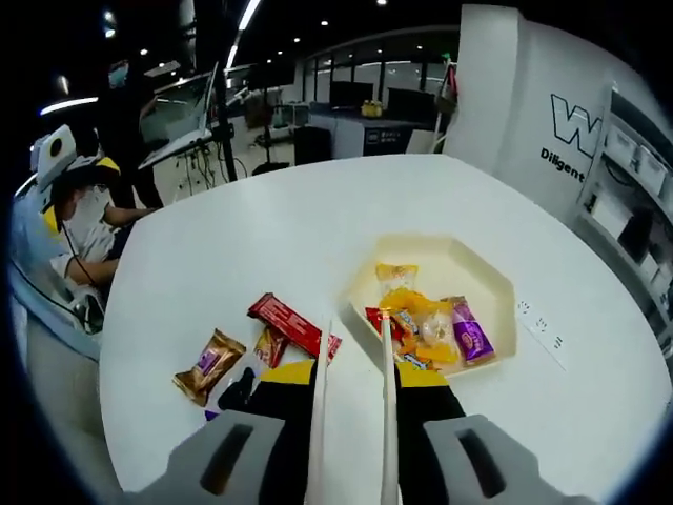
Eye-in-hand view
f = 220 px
Which sits further from the lens, the cream tray at (x=477, y=275) or the gold-brown pack at (x=209, y=364)?
Answer: cream tray
Find the distance between the red bar at (x=286, y=323) and the camera. (Unit: mm) Digits only.
Answer: 201
In this photo, does the point at (x=309, y=217) lie less than 930 mm from the point the shot was taken from? (Y/N)
Answer: Y.
